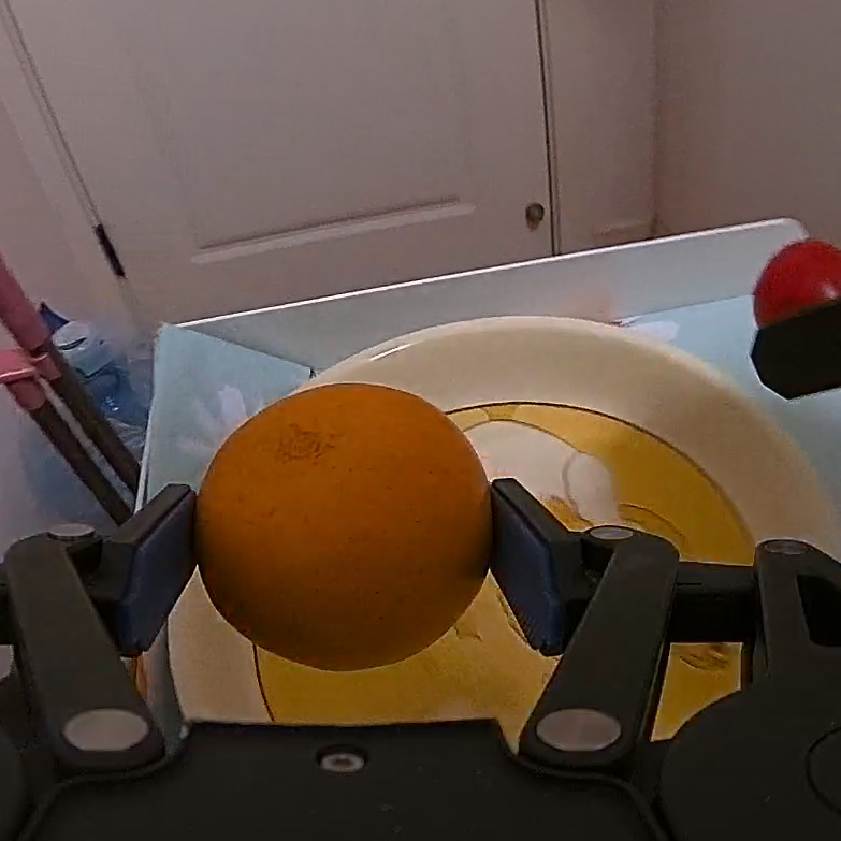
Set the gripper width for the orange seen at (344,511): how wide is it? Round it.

5 cm

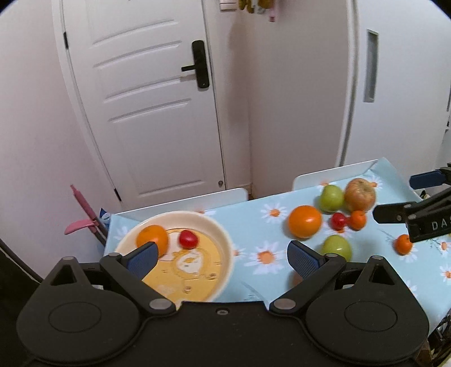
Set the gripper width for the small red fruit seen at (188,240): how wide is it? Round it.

3 cm

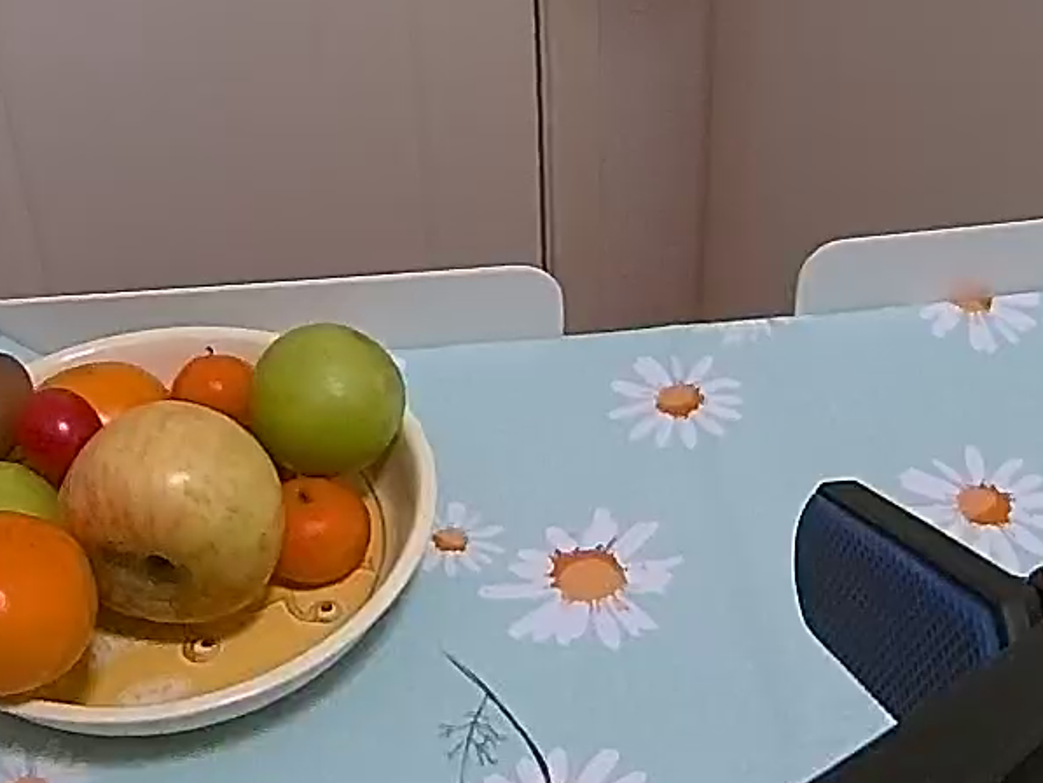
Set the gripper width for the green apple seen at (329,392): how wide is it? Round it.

5 cm

